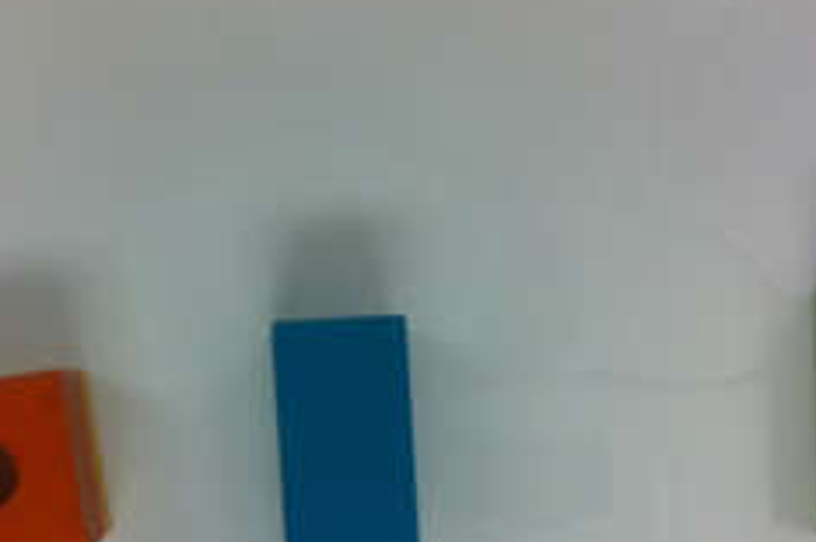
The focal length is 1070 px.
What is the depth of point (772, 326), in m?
0.256
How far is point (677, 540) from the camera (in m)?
0.256
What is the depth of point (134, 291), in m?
0.256
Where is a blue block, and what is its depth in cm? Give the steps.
Pixel: (341, 368)
Endpoints: (281, 461), (410, 452)
Size in pixels = √((410 − 281)² + (461 − 452)²) = 129 px
Real size ≈ 2.8 cm
Distance from the camera = focal length × real size ÷ size in pixels = 1070 × 2.8 ÷ 129 = 23.2 cm
